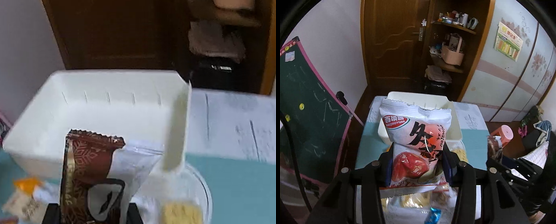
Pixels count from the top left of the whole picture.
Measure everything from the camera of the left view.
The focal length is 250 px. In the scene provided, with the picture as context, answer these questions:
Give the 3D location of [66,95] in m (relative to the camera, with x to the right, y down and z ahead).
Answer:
(-0.172, -0.041, 0.574)

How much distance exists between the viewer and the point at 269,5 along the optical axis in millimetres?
717

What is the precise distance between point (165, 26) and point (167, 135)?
1.177 meters

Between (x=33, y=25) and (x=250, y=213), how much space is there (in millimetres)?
1499

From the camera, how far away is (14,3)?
1.174 meters

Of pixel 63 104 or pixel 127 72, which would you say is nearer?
pixel 127 72

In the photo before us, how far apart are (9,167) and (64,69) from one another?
4.723 ft

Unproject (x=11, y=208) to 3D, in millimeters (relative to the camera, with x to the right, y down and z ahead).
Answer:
(-219, 167, 362)

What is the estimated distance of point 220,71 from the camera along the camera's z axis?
1159mm

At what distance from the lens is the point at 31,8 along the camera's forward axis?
1.330 metres

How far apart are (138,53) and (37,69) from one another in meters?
0.678

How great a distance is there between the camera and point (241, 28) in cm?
113.8

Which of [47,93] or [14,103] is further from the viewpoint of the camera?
[14,103]

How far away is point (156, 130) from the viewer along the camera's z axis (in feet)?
1.602

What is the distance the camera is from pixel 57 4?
147.2cm

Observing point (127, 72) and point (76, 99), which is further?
point (76, 99)

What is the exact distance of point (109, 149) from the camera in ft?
0.356
